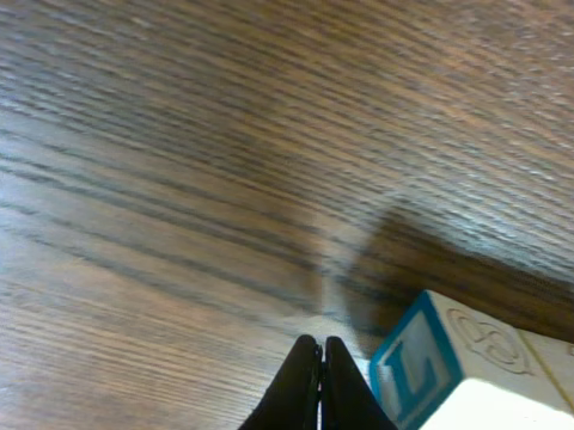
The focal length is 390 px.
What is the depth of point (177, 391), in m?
0.115
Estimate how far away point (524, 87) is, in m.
0.082
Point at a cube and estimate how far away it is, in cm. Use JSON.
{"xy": [458, 376], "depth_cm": 7.8}
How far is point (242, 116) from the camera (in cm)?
8.1
